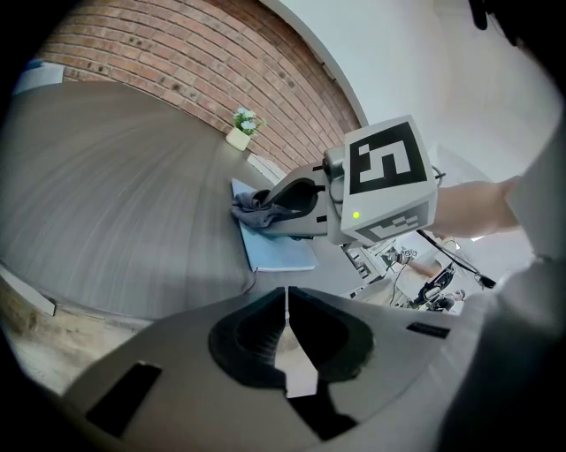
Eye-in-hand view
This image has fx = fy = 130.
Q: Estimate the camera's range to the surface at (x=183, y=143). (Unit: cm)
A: 24.4 cm
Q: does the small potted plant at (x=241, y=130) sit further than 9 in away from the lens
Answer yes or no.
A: yes
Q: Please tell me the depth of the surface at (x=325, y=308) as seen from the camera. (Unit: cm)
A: 6.6 cm
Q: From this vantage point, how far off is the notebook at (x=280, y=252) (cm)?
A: 20.6 cm
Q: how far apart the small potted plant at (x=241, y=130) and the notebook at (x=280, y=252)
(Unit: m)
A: 0.584 m
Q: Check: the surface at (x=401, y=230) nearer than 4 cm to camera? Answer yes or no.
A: no
